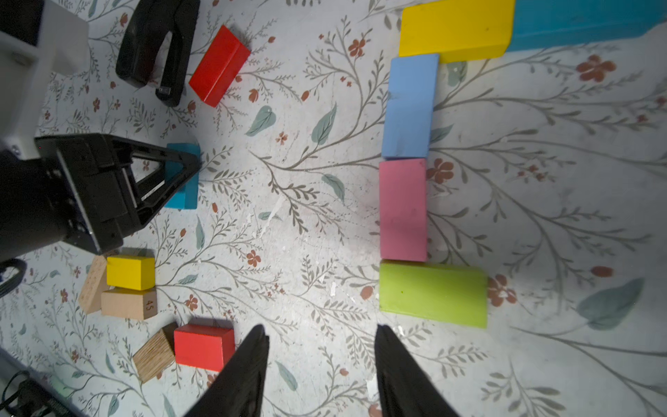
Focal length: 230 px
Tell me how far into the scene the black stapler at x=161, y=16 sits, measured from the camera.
8.4 in
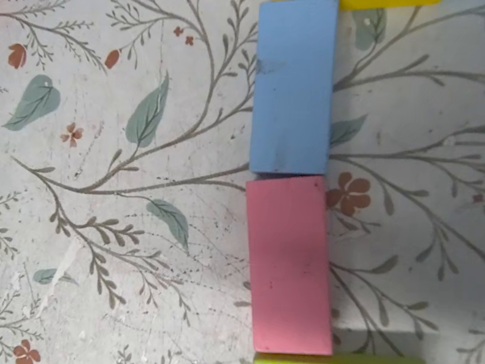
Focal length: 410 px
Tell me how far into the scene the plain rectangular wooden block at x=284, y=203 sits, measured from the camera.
6.0 in
